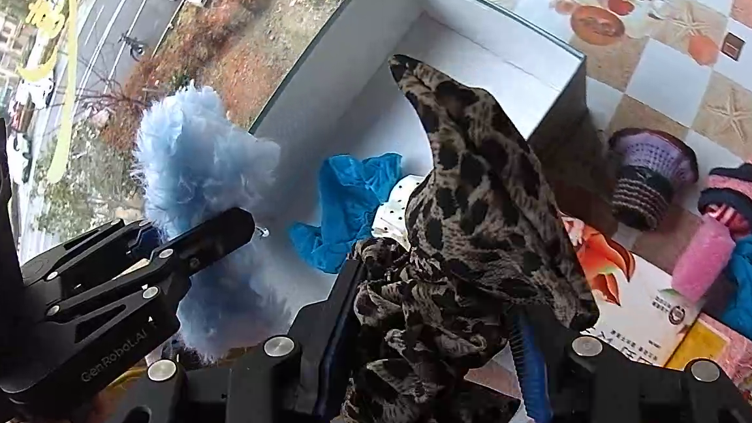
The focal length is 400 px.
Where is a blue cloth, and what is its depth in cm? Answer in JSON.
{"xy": [351, 187], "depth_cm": 36.4}
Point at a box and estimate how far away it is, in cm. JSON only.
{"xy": [340, 101], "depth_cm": 39.8}
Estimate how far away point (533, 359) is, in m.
0.078
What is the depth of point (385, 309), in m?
0.100
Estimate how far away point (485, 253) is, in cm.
9.9
